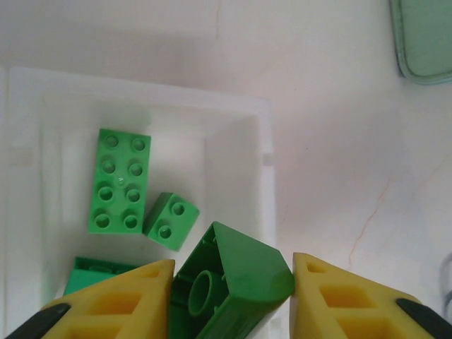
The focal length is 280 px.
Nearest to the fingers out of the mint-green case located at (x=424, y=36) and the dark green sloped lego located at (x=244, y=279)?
That's the dark green sloped lego.

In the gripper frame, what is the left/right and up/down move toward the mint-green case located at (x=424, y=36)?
Go 21.9 cm to the right and 7.3 cm up.

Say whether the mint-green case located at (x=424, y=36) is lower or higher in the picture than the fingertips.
The mint-green case located at (x=424, y=36) is higher in the picture.

